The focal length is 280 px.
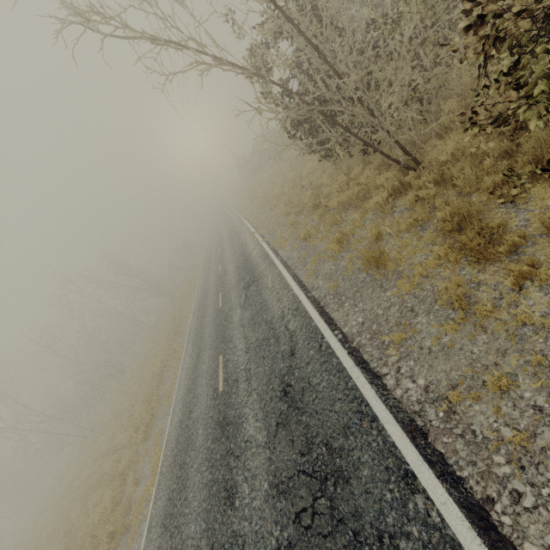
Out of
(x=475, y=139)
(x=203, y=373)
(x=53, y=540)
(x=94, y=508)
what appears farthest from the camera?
(x=53, y=540)

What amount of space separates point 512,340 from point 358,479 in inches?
97.2

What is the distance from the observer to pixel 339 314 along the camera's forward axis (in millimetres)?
5926

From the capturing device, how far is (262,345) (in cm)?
759

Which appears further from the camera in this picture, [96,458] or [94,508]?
[96,458]

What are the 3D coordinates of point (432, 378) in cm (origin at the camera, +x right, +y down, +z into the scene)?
(209, 137, 364)

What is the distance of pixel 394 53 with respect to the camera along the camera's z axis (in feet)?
18.4

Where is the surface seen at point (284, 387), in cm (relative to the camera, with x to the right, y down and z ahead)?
(19, 234, 574)

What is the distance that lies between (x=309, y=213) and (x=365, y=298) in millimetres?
6138

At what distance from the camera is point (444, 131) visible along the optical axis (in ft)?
22.6

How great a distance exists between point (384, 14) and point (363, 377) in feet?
29.6

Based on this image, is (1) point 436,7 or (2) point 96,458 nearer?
(1) point 436,7

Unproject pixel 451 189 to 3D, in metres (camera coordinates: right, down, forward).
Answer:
(3.53, -1.71, 5.50)

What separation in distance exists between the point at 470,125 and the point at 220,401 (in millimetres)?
8064

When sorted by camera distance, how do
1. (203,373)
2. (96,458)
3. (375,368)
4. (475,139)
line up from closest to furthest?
(375,368) < (475,139) < (203,373) < (96,458)

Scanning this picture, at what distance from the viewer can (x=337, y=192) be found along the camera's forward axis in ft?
32.2

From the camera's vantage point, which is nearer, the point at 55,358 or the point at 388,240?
the point at 388,240

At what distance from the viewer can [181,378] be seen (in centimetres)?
1227

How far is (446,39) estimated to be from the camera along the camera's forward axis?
7270mm

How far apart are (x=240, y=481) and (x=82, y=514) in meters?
14.0

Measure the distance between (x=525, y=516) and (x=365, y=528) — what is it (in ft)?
5.11

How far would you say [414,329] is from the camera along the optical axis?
4.19 meters
